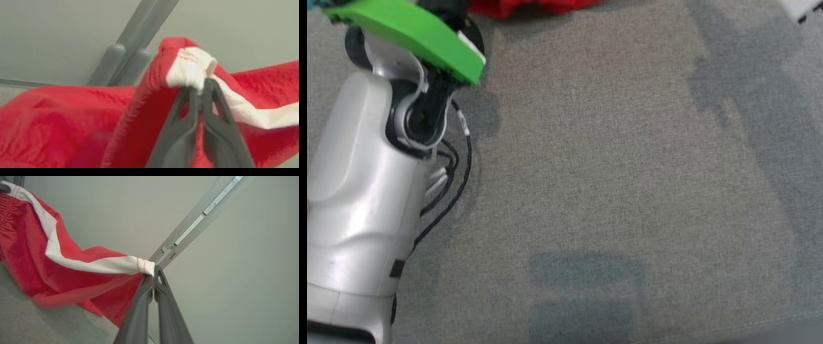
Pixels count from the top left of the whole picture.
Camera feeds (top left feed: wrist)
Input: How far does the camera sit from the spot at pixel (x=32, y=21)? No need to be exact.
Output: 50 cm.
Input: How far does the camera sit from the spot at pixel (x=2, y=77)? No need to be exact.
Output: 58 cm.
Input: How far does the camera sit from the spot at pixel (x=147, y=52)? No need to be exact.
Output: 63 cm.
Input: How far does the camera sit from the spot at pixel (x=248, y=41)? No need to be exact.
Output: 69 cm.
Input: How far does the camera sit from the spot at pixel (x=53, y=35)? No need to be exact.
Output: 54 cm.
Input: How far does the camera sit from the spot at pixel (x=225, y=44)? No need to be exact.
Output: 68 cm.
